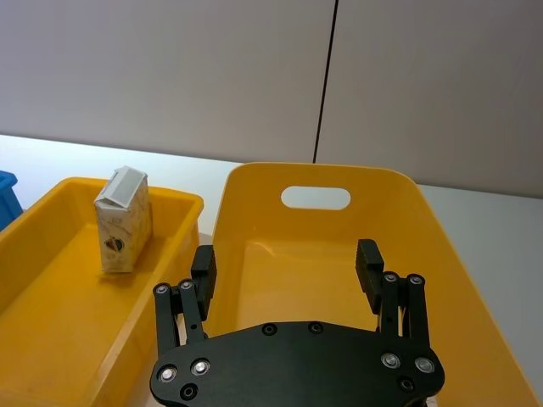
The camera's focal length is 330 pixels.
Comparing the spot at pixel (x=455, y=343) and the spot at pixel (x=260, y=69), the smaller distance from the camera belongs to the spot at pixel (x=455, y=343).
From the viewpoint of this photo, the spot at pixel (x=401, y=286) is 6.0 in away.
As far as I can tell, the spot at pixel (x=141, y=326) is 10.2 in from the camera.
Between the spot at pixel (x=209, y=162) and the spot at pixel (x=76, y=393), the one lying at greater depth is the spot at pixel (x=209, y=162).
